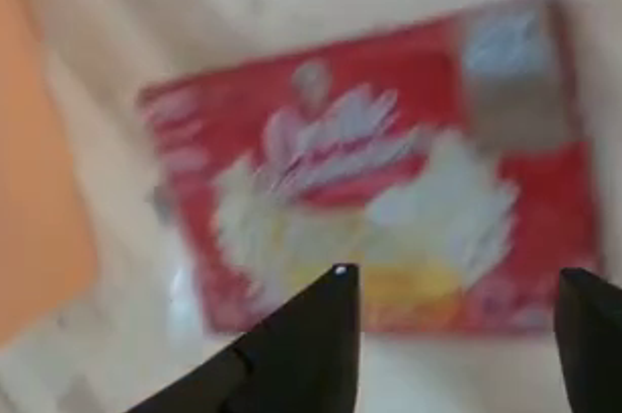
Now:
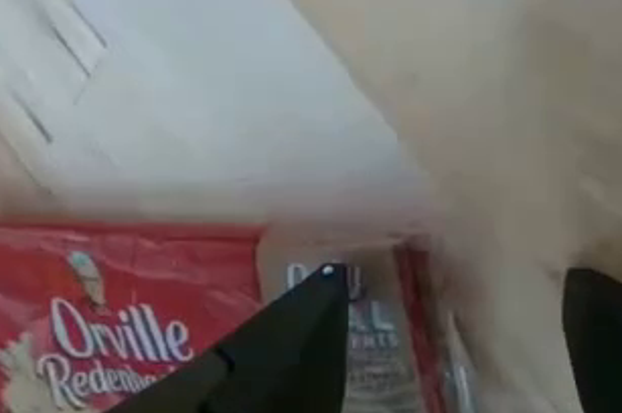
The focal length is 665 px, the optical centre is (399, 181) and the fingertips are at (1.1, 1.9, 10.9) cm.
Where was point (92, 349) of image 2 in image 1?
[299, 152]
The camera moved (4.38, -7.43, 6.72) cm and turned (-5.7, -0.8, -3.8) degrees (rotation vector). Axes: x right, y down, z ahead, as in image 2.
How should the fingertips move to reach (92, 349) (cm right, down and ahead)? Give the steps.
Match in image 1: (299, 152)
Lens distortion: small
Without the rotation = (299, 152) rotated by (5.7, 0.8, 3.8) degrees = (312, 79)
Parallax in y = 79 - 349 = -270 px
Pixels from centre = 79 - 181 = -102 px
Depth = (focal length * move down - pixels from centre * move ahead) / parallax = (665 * (-7.43) - (-102) * 6.72) / (-270) = (-4940.95 - (-685.44)) / (-270) = -4255.51 / (-270) = 15.8 cm
Right of the camera = (x - centre x) * depth / focal length = (92 - 399) * 15.8 / 665 = -7.3 cm
Down from the camera = (y - centre y) * depth / focal length = (349 - 181) * 15.8 / 665 = 4.0 cm
From the fingertips = (right, down, depth) - fingertips = (-7.3, 4.0, 15.8) - (1.1, 1.9, 10.9) = (-8.4, 2.1, 4.9) cm
Is that point where the fingertips would close? no
